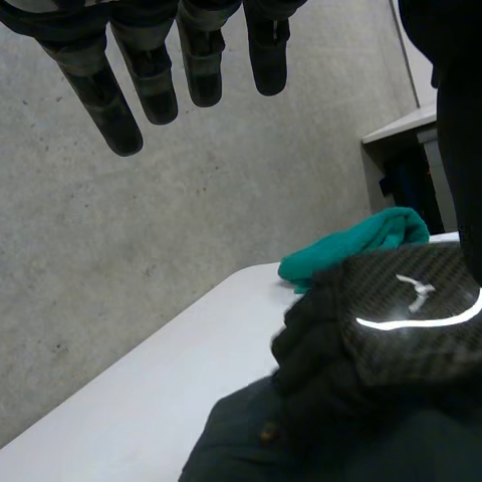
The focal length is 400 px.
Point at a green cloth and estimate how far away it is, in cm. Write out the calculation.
Position in the image: (397, 226)
Endpoints: (280, 276), (421, 219)
Span in the image = √((421 − 280)² + (276 − 219)²) = 152 px
Physical span ≈ 25.3 cm
Distance = focal length × physical span ÷ span in the image = 400 × 25.3 ÷ 152 = 66.6 cm
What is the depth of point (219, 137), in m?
0.98
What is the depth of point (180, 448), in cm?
38.5
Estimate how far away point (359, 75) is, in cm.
180.0
